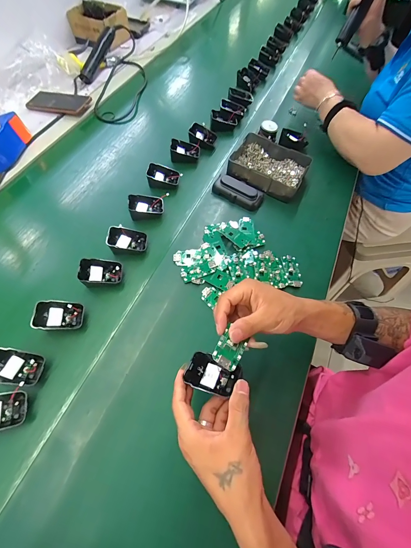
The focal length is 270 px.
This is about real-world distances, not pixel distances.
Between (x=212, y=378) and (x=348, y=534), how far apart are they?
0.20 metres

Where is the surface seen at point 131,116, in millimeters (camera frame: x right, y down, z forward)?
(-202, -432, 724)

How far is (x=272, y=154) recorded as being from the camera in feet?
2.07

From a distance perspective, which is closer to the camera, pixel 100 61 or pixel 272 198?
pixel 272 198

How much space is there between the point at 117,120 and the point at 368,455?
0.84m

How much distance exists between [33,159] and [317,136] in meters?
0.70

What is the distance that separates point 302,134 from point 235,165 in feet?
0.78

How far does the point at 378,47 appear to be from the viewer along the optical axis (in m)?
0.71

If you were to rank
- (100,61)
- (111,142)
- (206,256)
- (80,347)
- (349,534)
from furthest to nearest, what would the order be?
(100,61) > (111,142) > (206,256) > (80,347) > (349,534)

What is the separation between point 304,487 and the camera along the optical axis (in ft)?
1.41

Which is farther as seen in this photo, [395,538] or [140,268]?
[140,268]

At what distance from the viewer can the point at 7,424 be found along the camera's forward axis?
35.8cm

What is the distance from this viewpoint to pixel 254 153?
2.078 ft

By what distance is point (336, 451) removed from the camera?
0.35 metres

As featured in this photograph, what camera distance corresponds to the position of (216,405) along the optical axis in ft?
1.12

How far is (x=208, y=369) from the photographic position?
350mm

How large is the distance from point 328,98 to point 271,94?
9.27 inches

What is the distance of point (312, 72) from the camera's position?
0.64m

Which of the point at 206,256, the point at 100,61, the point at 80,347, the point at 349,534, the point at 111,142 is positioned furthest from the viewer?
the point at 100,61

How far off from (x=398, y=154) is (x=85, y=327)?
0.70m

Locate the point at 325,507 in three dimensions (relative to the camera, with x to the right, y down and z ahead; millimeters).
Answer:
(145, 282, 342)

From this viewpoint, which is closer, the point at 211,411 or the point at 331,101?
the point at 211,411

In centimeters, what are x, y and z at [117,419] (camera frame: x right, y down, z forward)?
(-12.1, 19.9, 37.8)
